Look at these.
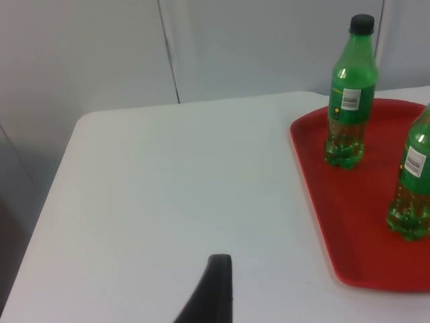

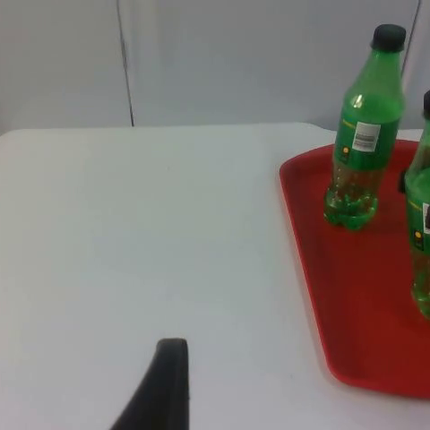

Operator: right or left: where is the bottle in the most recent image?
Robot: right
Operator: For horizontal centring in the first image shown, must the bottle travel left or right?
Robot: left
